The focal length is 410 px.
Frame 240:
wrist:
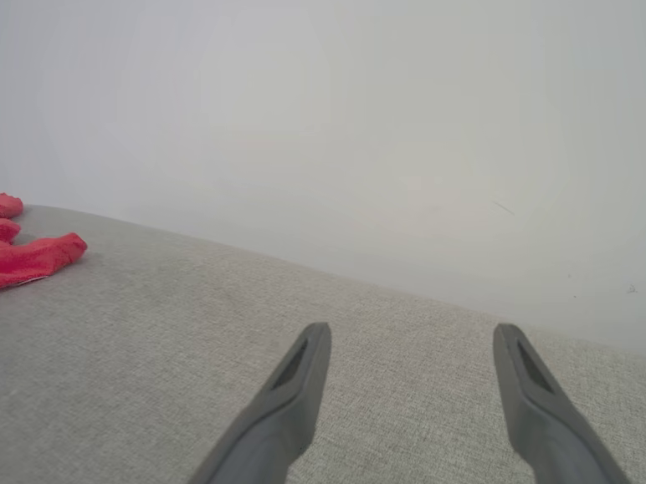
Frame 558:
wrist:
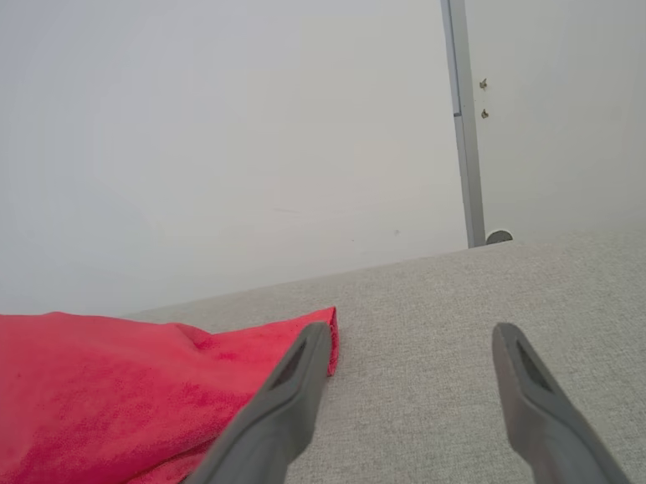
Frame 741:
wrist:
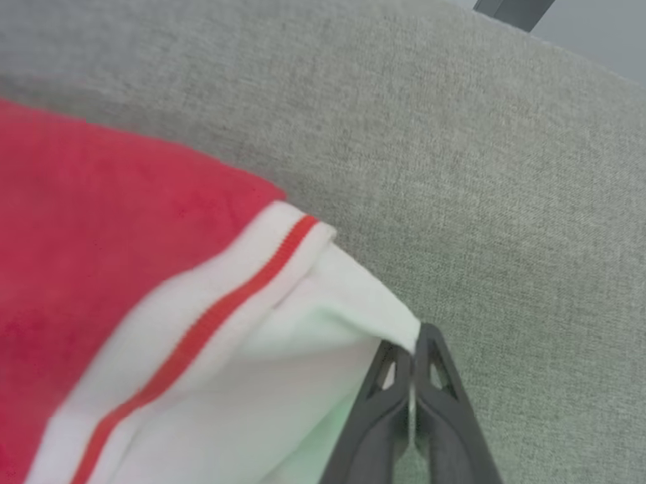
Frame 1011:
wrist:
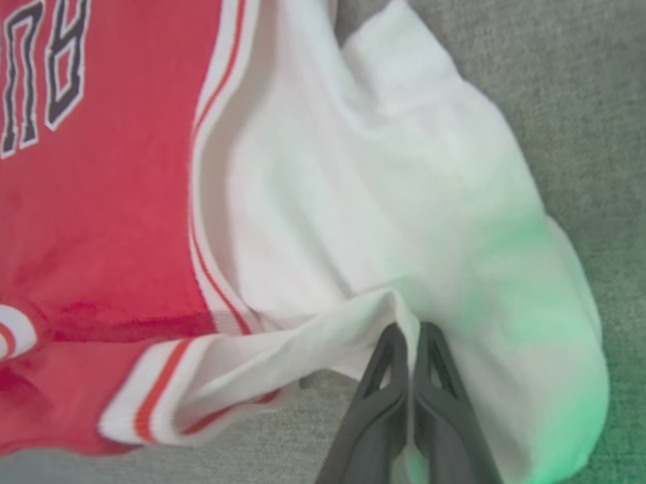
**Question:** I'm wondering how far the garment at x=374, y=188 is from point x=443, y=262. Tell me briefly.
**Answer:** The distance is about 0.023m.

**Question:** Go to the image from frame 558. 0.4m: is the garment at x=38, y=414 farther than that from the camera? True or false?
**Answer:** false

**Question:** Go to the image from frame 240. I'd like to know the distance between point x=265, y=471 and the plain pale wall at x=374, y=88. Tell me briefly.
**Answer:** Estimated: 0.406m.

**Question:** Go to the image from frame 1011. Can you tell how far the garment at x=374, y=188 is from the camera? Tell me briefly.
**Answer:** About 0.094m from the camera.

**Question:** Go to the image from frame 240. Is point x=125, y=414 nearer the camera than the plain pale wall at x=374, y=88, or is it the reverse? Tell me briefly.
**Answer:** That's point x=125, y=414.

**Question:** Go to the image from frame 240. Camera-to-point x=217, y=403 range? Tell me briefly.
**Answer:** Depth: 0.218m.

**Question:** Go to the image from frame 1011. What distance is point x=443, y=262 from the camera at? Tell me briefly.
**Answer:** Roughly 0.084m.

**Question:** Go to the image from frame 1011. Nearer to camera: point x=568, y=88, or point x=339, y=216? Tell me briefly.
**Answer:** Closer: point x=568, y=88

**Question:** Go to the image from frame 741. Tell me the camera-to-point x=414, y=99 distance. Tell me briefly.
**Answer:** The camera is 0.160m from point x=414, y=99.

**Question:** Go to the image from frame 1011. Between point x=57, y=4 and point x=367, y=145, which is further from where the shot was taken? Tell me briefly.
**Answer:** Farther: point x=57, y=4

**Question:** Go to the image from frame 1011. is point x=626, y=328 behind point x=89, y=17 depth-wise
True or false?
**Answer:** false

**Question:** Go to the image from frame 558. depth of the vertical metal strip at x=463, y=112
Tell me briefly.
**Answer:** Around 0.517m.

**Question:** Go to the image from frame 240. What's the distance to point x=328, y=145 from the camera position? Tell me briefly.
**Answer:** Its depth is about 0.485m.

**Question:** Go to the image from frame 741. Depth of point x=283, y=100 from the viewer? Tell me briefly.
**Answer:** It's roughly 0.158m from the lens.

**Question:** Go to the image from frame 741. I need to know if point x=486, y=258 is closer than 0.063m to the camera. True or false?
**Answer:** false

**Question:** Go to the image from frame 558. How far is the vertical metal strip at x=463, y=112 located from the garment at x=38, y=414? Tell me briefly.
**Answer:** About 0.502m.

